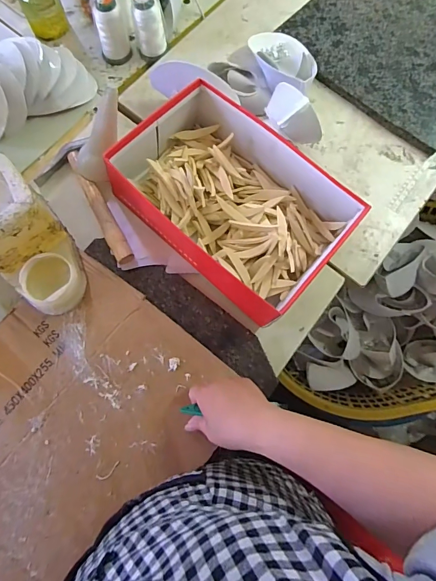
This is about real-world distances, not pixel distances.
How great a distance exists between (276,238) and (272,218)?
4.5 centimetres

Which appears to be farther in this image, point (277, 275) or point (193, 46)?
point (193, 46)

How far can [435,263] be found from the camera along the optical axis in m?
0.830

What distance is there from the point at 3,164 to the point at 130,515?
454mm

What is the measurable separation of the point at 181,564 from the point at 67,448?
0.934 ft

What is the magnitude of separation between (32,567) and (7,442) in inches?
5.70

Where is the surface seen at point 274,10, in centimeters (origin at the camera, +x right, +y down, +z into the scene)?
(11.5, -57.8, 71.0)

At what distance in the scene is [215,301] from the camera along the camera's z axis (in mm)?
569

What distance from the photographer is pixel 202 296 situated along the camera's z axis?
0.568 m

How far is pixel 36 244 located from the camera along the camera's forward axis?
50.5 cm

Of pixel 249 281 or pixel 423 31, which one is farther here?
pixel 423 31

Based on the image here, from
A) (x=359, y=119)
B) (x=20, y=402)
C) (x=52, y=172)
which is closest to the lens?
(x=20, y=402)

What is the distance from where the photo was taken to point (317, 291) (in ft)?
1.975

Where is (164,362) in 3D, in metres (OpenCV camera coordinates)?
(-0.076, 0.095, 0.532)

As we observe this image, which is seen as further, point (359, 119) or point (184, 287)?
point (359, 119)

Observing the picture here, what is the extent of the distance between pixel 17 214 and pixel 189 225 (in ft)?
0.798

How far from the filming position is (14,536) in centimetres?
48.4

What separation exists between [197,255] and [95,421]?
0.867 ft

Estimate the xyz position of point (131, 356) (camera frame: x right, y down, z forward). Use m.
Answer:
(-0.122, 0.087, 0.528)

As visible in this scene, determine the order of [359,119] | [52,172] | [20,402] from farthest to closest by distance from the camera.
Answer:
1. [359,119]
2. [52,172]
3. [20,402]

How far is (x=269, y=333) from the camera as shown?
0.573 metres

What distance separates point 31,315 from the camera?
53.5 cm

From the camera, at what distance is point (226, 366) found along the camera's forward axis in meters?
0.547
